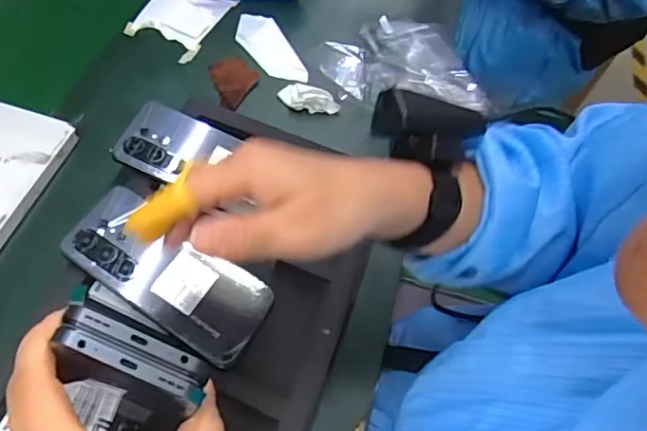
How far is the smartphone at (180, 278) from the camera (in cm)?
43.1
